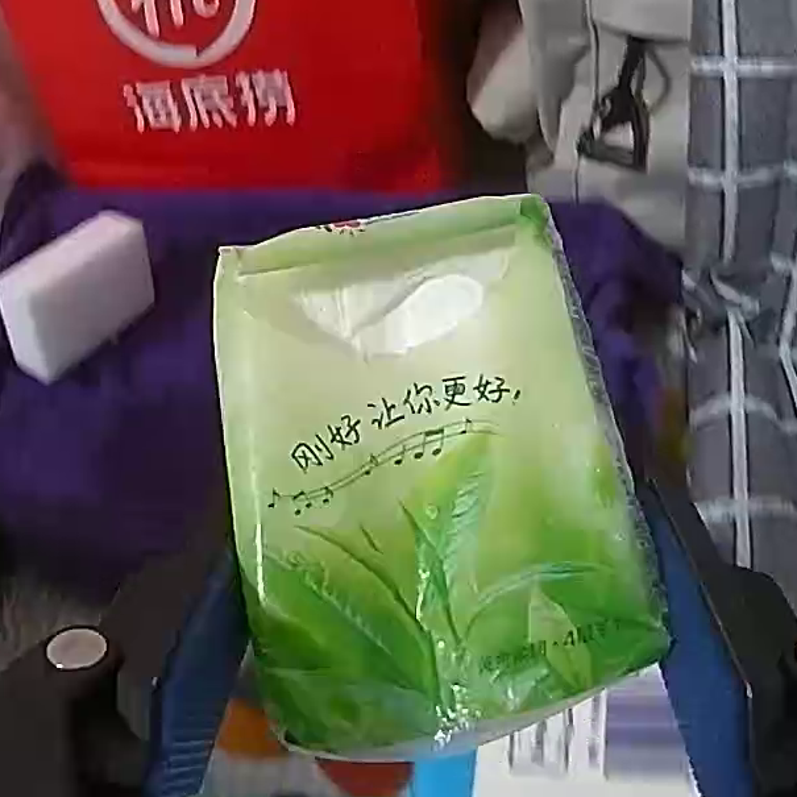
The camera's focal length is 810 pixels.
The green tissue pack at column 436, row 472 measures 5.2cm across.
